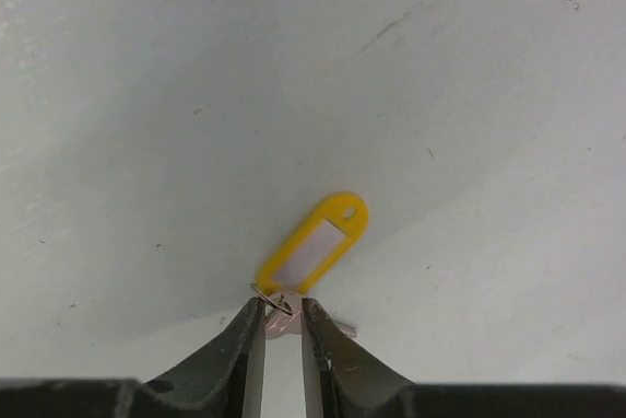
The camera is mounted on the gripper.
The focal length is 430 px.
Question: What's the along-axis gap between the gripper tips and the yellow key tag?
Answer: 0.7 in

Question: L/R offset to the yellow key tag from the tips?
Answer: 0.7 in to the right

